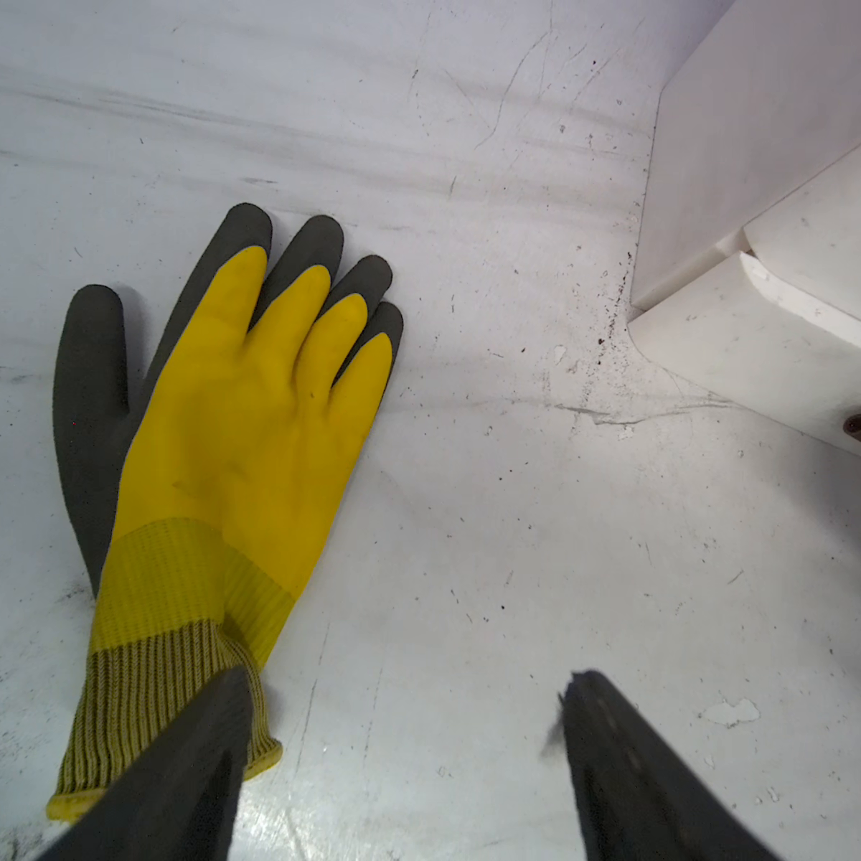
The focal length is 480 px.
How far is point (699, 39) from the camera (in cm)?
35.8
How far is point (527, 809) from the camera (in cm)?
21.4
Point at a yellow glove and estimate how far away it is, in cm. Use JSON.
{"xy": [265, 392], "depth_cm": 20.3}
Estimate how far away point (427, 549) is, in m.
0.23
